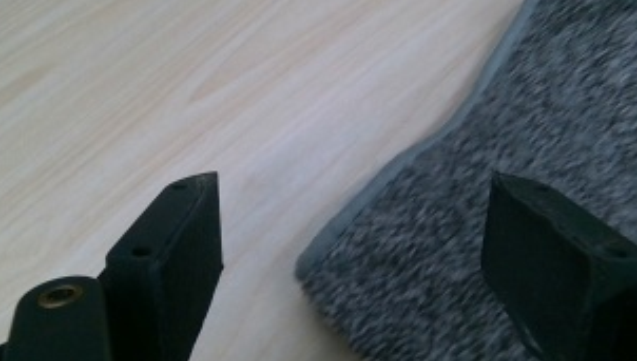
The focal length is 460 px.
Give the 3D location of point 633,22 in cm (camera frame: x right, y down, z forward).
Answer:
(10.8, -5.4, 15.7)

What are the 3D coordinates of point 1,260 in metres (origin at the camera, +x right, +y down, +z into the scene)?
(-0.110, 0.028, 0.157)

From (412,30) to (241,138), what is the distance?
0.250ft

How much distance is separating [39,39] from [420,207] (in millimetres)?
174

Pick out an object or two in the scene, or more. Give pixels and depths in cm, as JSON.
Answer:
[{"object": "towel", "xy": [595, 174], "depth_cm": 13.6}]

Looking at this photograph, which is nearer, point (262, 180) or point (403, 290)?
point (403, 290)

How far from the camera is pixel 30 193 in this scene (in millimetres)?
166

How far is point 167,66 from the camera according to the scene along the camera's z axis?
7.09 inches

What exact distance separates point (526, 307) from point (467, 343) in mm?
35

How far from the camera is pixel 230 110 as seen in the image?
16.9 cm

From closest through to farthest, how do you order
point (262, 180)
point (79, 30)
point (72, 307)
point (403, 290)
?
1. point (72, 307)
2. point (403, 290)
3. point (262, 180)
4. point (79, 30)

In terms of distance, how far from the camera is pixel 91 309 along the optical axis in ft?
0.210

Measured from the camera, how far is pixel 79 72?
18.3cm

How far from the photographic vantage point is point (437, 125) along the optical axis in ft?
0.521

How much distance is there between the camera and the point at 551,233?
79mm

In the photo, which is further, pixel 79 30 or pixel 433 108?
pixel 79 30

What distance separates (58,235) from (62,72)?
0.069 meters

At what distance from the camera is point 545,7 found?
16.4 cm
